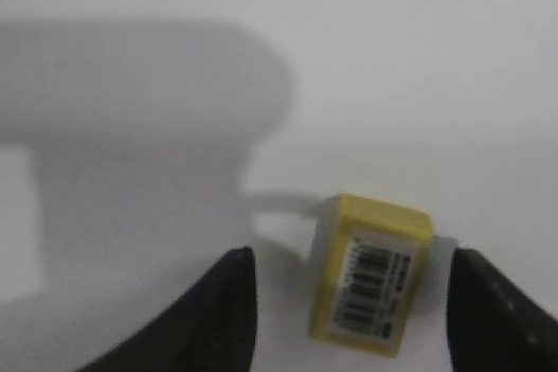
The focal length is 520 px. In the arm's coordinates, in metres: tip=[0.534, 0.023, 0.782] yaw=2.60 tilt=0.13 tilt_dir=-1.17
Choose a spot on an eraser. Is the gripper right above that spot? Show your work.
Eraser: pixel (372, 273)
Where the gripper would land: (349, 284)
Error right in the picture ≈ 0.005 m
Error up in the picture ≈ 0.007 m
Picture right, in the arm's axes = (cos(yaw), sin(yaw)) = (cos(2.60), sin(2.60)) = (-0.857, 0.516)
Picture up, in the arm's axes = (-sin(yaw), cos(yaw)) = (-0.516, -0.857)
Move = error right × picture right + error up × picture up = 0.005 × (-0.857, 0.516) + 0.007 × (-0.516, -0.857) = (-0.008, -0.003) m
Target = tip + move = (0.534, 0.023) + (-0.008, -0.003) = (0.526, 0.020) m
Distance to move = √((-0.008)² + (-0.003)²) = 0.009 m
Lined up (within 0.02 m)? 0.009 < 0.02, so yes
